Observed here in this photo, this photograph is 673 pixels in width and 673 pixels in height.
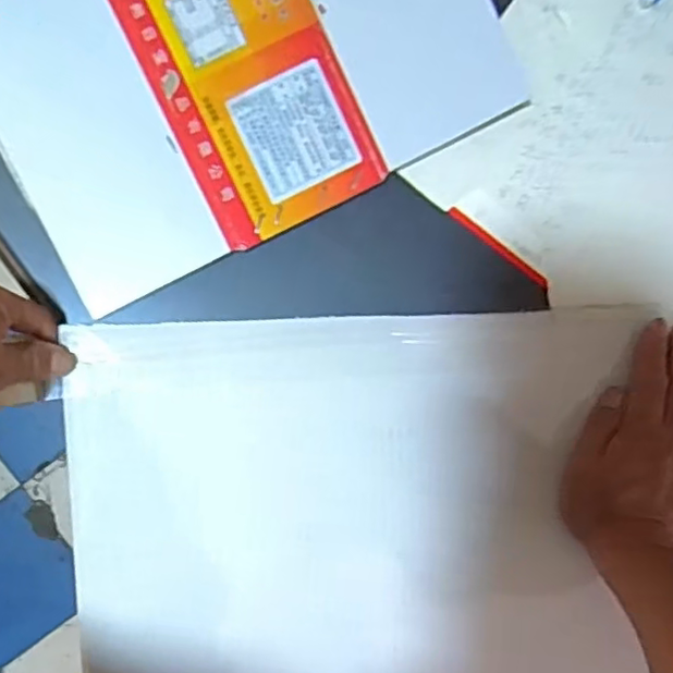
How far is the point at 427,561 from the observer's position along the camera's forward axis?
451 mm

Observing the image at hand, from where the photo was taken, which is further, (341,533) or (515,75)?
(515,75)

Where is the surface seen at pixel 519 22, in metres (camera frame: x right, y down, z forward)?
(0.115, -0.197, 0.495)

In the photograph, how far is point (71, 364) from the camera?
412mm

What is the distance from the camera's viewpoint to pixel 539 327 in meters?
0.483

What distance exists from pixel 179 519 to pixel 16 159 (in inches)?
9.86

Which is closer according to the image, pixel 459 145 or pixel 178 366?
pixel 178 366

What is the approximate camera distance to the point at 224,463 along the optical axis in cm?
44.2

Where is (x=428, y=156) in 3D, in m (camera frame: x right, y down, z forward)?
(0.057, -0.113, 0.478)

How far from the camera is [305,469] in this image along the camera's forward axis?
0.451 meters

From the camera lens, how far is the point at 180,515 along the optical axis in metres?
0.430

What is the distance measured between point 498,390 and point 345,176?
173 mm

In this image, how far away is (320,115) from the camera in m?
0.461

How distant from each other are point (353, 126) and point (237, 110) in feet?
0.244

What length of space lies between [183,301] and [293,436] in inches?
4.55

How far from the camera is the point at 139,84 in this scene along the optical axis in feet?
1.461

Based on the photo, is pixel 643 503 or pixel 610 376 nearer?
pixel 643 503

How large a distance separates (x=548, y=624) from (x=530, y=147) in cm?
34.1

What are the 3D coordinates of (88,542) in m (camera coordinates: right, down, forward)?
(-0.160, 0.133, 0.408)

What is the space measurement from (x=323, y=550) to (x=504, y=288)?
218 millimetres

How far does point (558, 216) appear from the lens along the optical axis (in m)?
0.491
